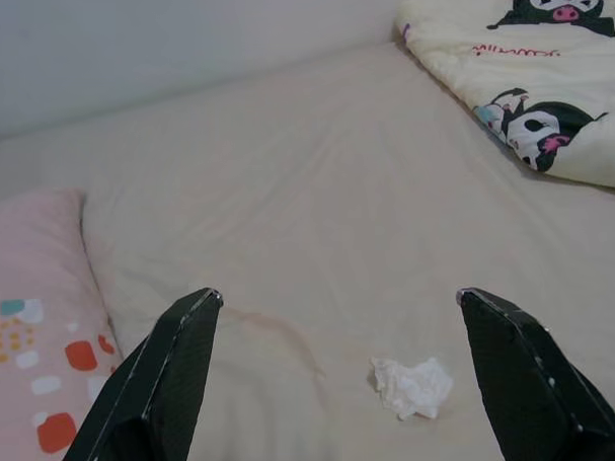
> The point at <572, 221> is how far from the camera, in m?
0.518 m
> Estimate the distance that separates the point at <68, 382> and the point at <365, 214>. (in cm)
40.1 cm
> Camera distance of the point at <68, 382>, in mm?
366 mm
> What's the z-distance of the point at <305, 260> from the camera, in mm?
547 mm
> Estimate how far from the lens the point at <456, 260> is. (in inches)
20.1 in
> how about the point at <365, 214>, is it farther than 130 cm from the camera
no
